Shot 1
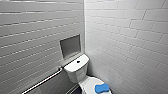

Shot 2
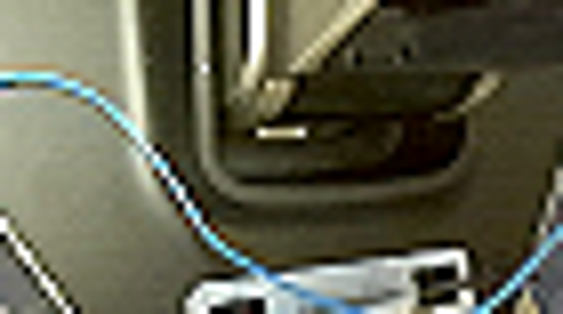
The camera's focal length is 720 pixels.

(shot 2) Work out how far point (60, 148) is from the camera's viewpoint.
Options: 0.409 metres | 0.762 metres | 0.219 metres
0.409 metres
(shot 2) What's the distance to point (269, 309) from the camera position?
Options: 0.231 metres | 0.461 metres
0.461 metres
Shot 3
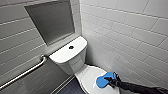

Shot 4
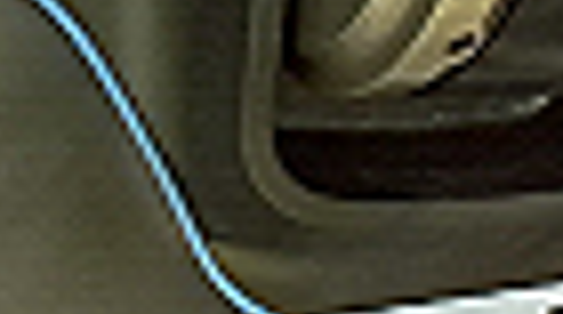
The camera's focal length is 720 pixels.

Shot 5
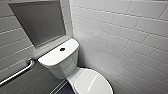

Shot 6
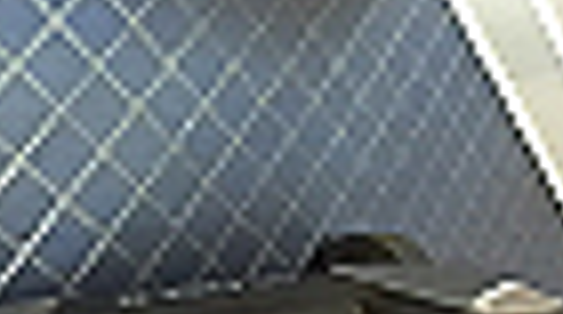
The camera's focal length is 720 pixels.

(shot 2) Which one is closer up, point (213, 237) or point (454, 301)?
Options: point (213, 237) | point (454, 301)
point (213, 237)
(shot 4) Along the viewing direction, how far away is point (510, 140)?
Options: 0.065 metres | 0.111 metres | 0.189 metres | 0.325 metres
0.325 metres
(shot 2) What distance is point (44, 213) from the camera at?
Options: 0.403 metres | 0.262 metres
0.403 metres
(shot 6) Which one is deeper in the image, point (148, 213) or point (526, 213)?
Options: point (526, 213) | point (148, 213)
point (526, 213)
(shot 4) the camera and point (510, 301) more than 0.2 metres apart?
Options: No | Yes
Yes
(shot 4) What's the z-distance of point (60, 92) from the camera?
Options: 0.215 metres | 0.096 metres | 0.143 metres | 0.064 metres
0.215 metres
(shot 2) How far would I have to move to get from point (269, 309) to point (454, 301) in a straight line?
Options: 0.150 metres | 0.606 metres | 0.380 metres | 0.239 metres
0.150 metres
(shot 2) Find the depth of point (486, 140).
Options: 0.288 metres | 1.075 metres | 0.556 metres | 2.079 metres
0.556 metres
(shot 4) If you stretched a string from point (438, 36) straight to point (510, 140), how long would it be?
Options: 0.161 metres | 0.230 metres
0.161 metres
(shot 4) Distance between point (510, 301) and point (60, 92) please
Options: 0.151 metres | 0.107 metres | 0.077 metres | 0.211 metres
0.211 metres
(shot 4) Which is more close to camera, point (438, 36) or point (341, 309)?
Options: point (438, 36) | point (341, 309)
point (438, 36)
